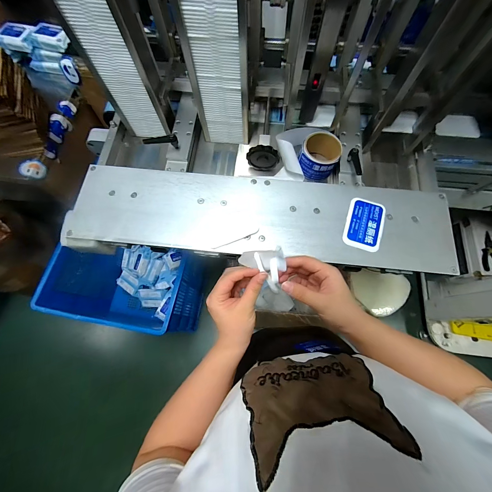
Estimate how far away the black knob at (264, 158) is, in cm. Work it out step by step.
Endpoints: (246, 158), (279, 158)
Physical size ≈ 7.7 cm
Size in pixels = 279 - 246 = 33 px
Focal length ≈ 240 px
Distance = focal length · physical size / size in pixels = 240 · 7.7 / 33 = 56.0 cm
